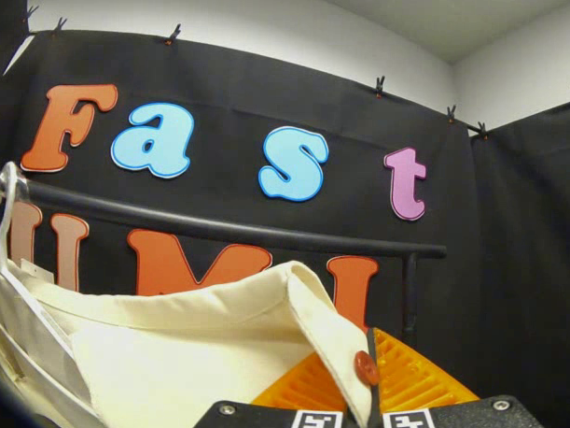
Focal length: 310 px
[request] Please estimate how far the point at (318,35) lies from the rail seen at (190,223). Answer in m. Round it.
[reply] 2.12
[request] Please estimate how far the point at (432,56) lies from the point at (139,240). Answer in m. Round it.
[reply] 2.72
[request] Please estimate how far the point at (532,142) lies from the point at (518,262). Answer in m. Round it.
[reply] 0.57
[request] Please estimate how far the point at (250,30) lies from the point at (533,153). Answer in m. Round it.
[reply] 1.83
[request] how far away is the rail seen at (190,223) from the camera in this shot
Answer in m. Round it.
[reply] 0.22
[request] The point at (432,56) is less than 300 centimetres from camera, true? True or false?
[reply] True.
